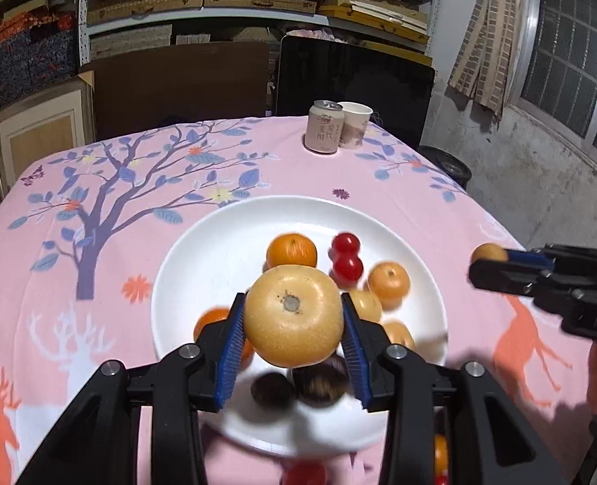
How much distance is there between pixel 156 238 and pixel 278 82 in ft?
3.545

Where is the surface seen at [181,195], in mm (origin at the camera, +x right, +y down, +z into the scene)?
(-159, -63, 338)

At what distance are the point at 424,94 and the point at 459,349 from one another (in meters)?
1.670

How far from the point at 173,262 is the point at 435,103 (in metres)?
1.834

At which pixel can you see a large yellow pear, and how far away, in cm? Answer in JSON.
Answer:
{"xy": [293, 314], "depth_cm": 9.5}

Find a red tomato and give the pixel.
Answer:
[303,477]

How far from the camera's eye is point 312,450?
0.130m

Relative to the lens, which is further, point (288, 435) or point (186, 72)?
point (186, 72)

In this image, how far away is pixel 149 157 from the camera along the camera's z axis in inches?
15.73

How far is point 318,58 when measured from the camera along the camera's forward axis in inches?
41.03

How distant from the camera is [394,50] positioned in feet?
3.788

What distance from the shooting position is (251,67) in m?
1.051

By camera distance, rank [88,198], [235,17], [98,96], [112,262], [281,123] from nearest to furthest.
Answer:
[112,262] < [88,198] < [281,123] < [98,96] < [235,17]

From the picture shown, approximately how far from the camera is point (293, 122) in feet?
1.842

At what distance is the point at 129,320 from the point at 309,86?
1.249 m

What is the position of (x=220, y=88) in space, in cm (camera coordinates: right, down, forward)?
(-35.9, -71.3, 106.2)

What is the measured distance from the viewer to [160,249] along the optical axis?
265 mm

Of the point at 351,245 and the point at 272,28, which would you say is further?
the point at 272,28

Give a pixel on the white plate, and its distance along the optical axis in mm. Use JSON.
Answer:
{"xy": [203, 253], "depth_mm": 248}

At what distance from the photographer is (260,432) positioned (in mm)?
143
